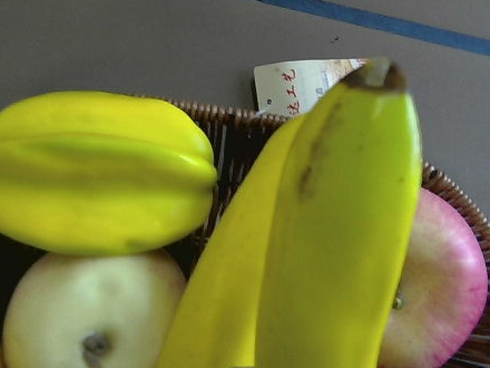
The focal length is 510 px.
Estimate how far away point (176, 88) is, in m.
0.30
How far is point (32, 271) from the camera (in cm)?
21.2
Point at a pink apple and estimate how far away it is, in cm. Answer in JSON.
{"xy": [437, 311], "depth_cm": 20.7}
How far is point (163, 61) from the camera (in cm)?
29.8
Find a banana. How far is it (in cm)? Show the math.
Position in the image: (350, 182)
Endpoints: (274, 214), (407, 241)
Size in pixels = sqrt((407 - 274)**2 + (241 - 214)**2) = 136 px
Real size ~ 3.0 cm
Depth = focal length * real size / size in pixels = 510 * 3.0 / 136 = 11.2 cm
